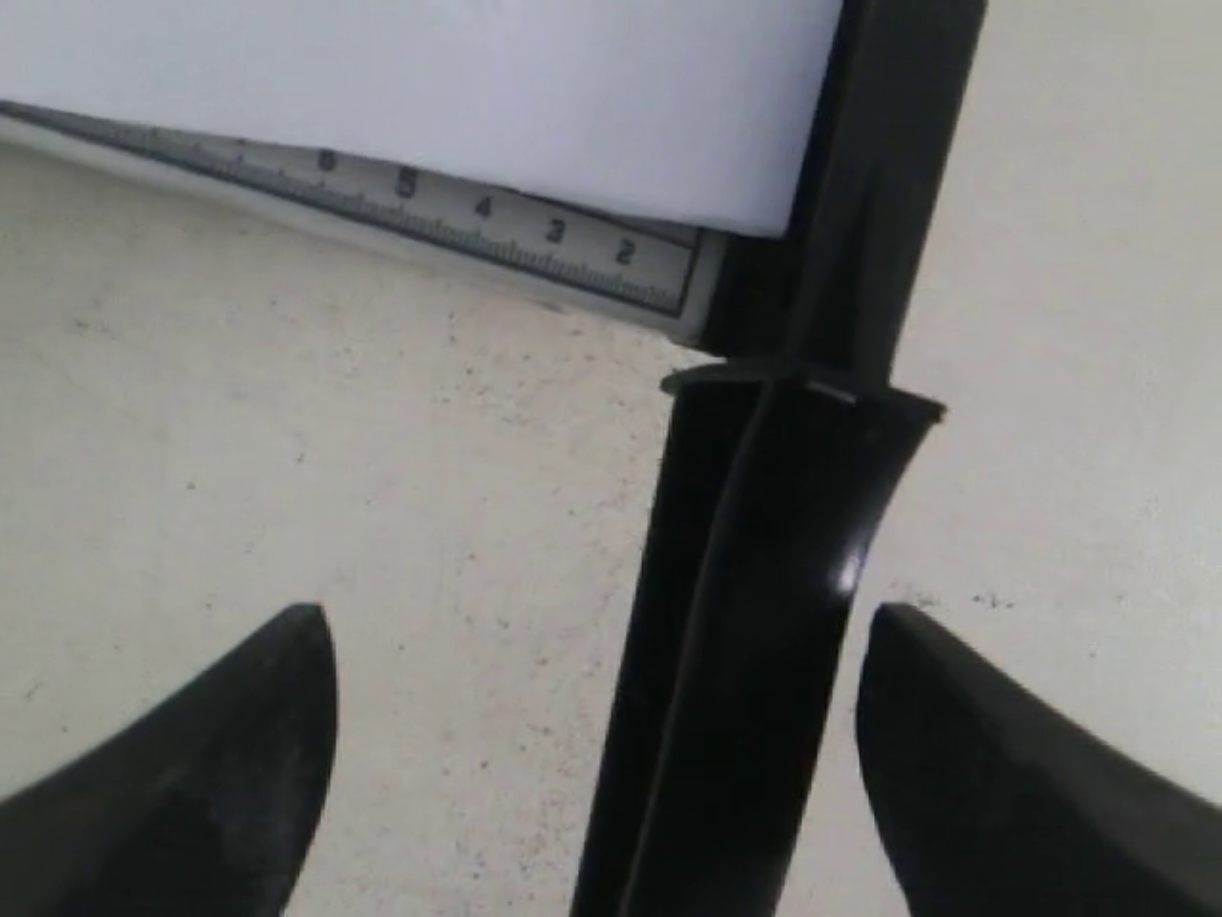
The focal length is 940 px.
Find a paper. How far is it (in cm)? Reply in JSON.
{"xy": [663, 109], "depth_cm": 12.3}
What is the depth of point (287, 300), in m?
0.158
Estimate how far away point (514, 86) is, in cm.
11.9
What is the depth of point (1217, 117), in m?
0.189
